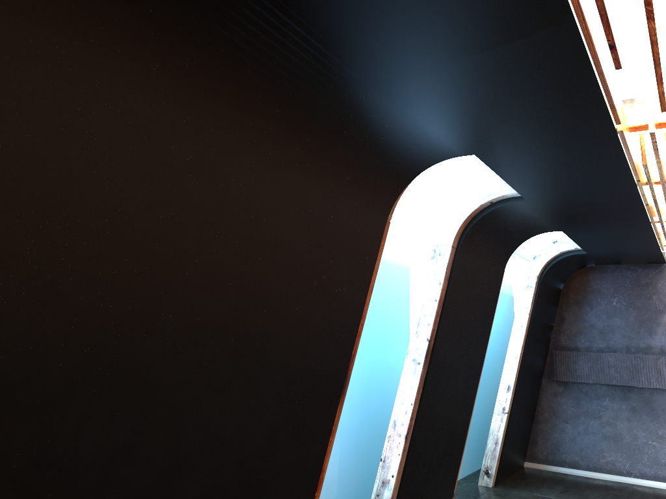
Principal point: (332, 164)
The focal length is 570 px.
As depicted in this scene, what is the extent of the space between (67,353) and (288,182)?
135cm

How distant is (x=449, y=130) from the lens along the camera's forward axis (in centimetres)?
341

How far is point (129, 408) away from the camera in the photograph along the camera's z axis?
2.43 meters

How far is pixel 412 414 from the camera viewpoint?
4982 mm

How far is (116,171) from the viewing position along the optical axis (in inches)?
87.0

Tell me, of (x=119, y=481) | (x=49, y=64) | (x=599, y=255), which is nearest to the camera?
(x=49, y=64)

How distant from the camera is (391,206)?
404 cm

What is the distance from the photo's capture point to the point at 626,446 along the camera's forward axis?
819cm

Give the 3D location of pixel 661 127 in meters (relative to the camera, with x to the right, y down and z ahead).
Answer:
(1.94, -0.21, 3.36)

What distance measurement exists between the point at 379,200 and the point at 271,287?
1.11m

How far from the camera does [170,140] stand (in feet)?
7.87

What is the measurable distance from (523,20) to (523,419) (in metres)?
7.69

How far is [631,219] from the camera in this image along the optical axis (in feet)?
18.3

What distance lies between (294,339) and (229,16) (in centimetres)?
196

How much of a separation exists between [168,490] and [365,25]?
7.60ft

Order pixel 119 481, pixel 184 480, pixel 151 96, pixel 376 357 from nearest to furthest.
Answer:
pixel 151 96 → pixel 119 481 → pixel 184 480 → pixel 376 357

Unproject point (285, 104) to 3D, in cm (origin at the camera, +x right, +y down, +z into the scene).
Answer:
(-23, -29, 280)

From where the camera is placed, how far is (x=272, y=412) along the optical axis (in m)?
3.26

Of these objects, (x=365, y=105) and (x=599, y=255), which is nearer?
(x=365, y=105)

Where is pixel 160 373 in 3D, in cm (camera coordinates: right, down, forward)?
(-77, 93, 254)

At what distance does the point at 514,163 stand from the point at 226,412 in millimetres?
2453

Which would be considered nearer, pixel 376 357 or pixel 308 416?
pixel 308 416

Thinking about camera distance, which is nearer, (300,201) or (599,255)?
(300,201)
